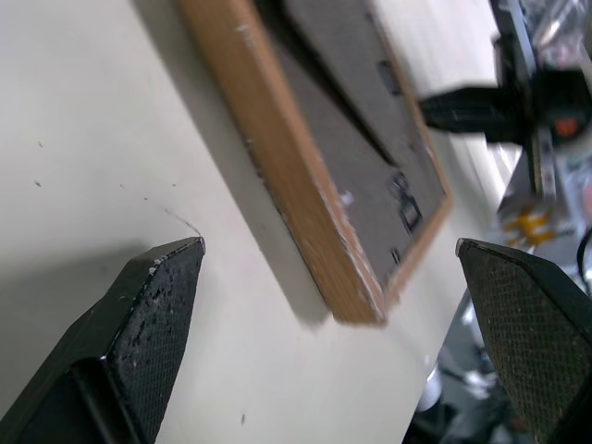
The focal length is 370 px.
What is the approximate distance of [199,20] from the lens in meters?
0.118

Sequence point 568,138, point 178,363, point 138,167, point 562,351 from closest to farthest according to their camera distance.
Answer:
point 562,351 < point 178,363 < point 138,167 < point 568,138

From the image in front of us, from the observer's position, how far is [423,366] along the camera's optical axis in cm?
20.1

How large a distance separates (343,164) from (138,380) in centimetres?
10.5

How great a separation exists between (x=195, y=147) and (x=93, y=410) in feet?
0.288

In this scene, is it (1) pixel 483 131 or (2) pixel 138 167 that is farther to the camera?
(1) pixel 483 131

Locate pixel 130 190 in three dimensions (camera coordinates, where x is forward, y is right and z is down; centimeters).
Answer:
(10.4, -4.7, -1.0)

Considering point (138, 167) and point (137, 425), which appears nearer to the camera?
point (137, 425)

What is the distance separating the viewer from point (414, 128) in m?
0.211

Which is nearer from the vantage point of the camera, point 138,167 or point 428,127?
point 138,167

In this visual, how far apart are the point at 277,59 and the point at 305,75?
0.017 meters

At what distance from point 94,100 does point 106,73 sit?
1.1 centimetres

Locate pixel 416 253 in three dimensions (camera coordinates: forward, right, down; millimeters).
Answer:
(173, 57, 14)

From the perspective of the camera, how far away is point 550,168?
23.5 centimetres

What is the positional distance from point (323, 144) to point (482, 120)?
0.500ft

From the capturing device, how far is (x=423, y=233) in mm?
186

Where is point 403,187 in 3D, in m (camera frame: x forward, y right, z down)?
(0.183, 0.054, -0.018)

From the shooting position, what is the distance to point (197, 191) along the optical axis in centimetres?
12.1

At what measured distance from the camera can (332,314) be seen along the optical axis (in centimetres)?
15.9

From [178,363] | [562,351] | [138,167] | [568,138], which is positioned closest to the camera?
[562,351]

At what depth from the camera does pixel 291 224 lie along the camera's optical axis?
0.139 metres

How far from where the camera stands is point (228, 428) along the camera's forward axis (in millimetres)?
106

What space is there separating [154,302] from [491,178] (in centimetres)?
41.2
